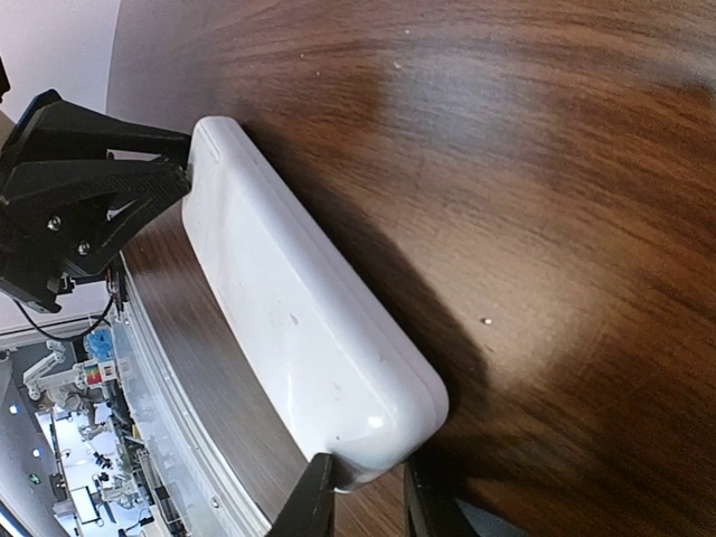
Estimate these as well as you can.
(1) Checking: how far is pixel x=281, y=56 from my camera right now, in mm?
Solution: 111 mm or so.
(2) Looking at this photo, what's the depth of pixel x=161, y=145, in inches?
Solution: Somewhere near 5.3 in.
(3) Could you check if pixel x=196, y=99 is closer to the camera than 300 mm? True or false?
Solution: True.
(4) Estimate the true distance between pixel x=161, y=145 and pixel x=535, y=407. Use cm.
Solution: Around 15.6 cm.
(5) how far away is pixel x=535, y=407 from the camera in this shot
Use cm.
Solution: Maybe 6.7 cm.
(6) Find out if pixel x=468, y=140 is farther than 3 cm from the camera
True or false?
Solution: True.
